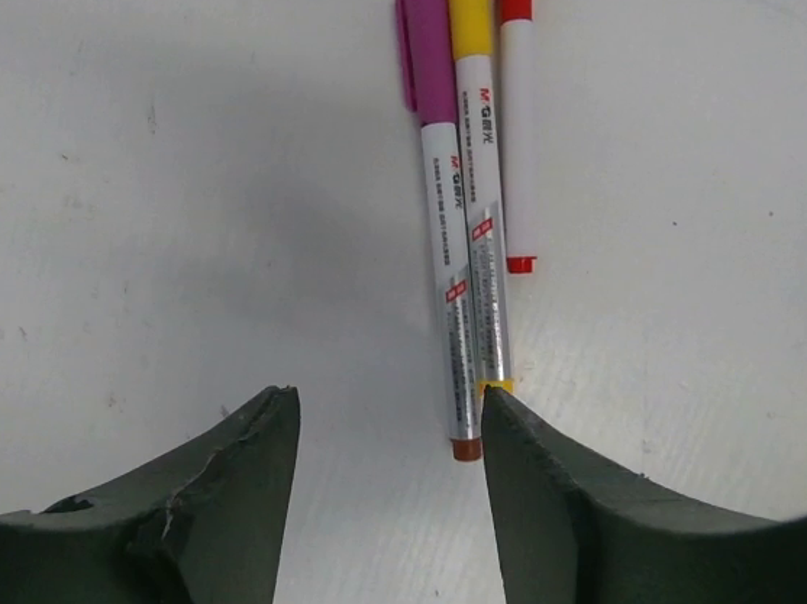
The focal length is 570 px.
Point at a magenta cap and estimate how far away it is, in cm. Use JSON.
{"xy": [423, 29], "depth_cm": 15.7}
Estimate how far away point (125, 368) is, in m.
0.172
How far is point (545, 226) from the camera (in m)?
0.174
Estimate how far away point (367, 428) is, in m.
0.177
